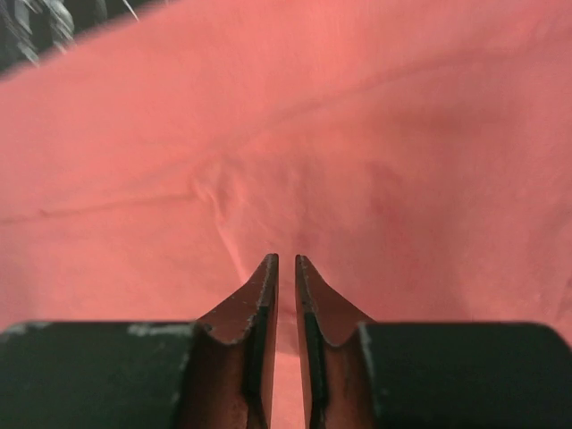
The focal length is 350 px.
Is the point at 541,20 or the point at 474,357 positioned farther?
the point at 541,20

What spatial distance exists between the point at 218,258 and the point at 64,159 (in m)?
0.17

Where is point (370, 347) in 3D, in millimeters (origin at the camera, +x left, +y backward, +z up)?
(-8, -35, -13)

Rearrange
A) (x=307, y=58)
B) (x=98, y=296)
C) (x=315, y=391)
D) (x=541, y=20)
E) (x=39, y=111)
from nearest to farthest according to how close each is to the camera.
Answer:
1. (x=315, y=391)
2. (x=541, y=20)
3. (x=307, y=58)
4. (x=98, y=296)
5. (x=39, y=111)

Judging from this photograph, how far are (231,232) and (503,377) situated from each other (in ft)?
0.66

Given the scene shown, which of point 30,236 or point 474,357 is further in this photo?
point 30,236

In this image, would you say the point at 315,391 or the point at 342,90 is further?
the point at 342,90

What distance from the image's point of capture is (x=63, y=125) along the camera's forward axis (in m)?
0.29

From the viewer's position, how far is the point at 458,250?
0.17m

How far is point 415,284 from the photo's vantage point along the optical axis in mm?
179

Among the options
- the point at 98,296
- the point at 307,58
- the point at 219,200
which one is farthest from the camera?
the point at 98,296

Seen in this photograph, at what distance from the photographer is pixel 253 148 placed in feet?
0.68

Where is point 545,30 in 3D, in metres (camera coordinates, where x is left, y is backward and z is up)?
(-0.114, -0.155, 0.084)

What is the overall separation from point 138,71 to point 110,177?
0.268ft

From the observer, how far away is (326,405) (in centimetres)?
6.3

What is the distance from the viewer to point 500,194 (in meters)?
0.16

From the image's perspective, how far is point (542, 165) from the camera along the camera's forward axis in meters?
0.15

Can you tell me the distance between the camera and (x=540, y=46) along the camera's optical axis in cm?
15.6

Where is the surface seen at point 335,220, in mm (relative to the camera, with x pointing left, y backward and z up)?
(-26, -195, -1)

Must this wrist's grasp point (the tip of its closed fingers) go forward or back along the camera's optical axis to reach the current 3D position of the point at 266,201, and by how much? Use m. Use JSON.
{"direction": "forward", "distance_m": 0.054}

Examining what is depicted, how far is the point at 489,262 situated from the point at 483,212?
0.079ft

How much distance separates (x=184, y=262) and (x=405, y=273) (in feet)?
0.47

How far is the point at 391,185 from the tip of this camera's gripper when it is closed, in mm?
73

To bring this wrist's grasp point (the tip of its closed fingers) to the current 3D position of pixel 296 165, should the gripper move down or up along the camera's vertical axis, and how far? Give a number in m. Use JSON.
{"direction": "up", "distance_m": 0.049}

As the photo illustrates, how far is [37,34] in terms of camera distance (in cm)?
31.3

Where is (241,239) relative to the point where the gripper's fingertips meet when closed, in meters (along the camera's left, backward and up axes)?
(0.028, -0.071, 0.006)

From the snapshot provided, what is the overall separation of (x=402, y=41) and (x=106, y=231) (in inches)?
9.60
